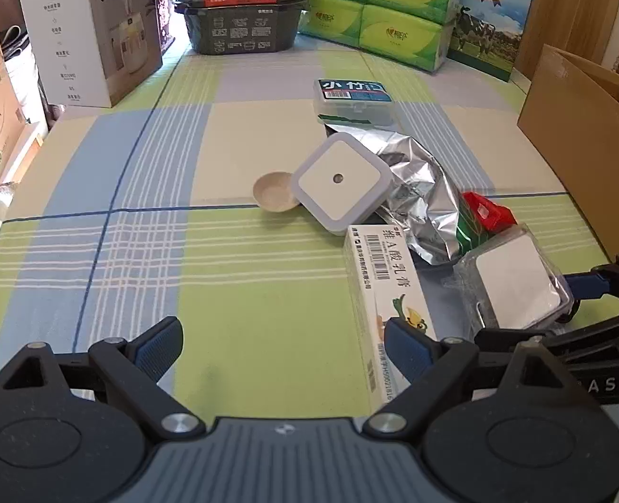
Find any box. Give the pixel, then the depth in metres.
[391, 299], 0.205 metres
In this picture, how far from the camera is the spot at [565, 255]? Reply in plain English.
Approximately 0.274 metres.
